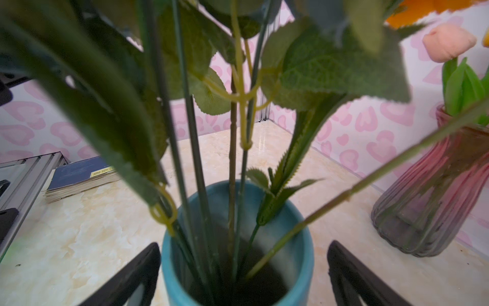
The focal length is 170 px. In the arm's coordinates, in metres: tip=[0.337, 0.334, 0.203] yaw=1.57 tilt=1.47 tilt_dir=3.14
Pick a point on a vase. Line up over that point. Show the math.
Vase: pixel (421, 211)
Spot straight below the gripper: below the picture
Error right in the picture ≈ 0.286 m
Error up in the picture ≈ 0.126 m
Picture right, in the arm's axes = (cos(yaw), sin(yaw)) = (cos(1.57), sin(1.57)) = (0.001, 1.000)
Picture up, in the arm's axes = (-sin(yaw), cos(yaw)) = (-1.000, 0.001)
Move = error right × picture right + error up × picture up = 0.286 × (0.001, 1.000) + 0.126 × (-1.000, 0.001) = (-0.126, 0.286) m
Goal = tip + move = (0.337, 0.334) + (-0.126, 0.286) = (0.211, 0.620) m
Distance to move = √((-0.126)² + 0.286²) = 0.313 m
Lined up before moving (within 0.02 m)? 0.313 ≥ 0.02, so no
